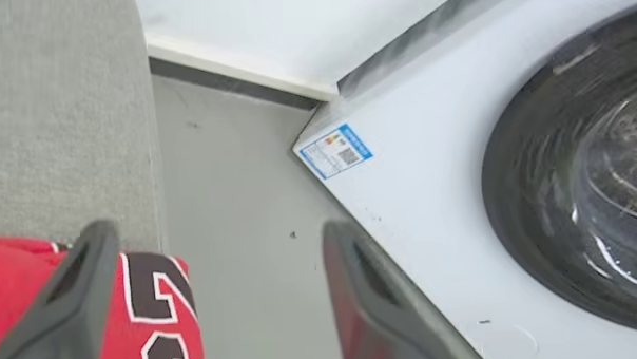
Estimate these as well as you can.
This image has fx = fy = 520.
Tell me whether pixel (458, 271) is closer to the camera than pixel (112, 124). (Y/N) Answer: N
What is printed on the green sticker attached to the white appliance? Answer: The sticker is blue and white rather than green, and it bears a square code and small coloured bars.
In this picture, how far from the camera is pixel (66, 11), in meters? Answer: 0.286m
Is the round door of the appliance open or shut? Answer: It appears shut.
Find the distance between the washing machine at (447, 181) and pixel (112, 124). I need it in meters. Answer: 0.613m
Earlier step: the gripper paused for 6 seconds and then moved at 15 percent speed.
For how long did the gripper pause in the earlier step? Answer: The gripper paused for 6 seconds.
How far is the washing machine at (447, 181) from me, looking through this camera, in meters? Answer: 0.813m
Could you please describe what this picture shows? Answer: The picture shows a gripper above a grey floor, between a white front-loading washing machine with a dark round door and a grey fabric surface on which a red item with black and white markings lies.
